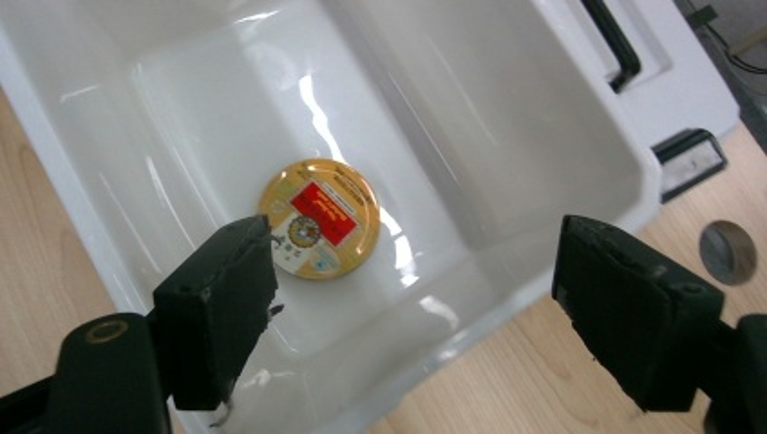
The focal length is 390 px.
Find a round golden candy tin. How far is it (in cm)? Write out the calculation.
Position in the image: (317, 203)
Endpoints: (305, 162), (338, 275)
Span in the image = sqrt((338 - 305)**2 + (275 - 162)**2) = 118 px
Actual span ~ 6.7 cm
Distance = focal length * actual span / span in the image = 390 * 6.7 / 118 = 22.1 cm
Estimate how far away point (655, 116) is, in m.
0.272
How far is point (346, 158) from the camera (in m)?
0.256
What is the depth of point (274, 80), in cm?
25.9
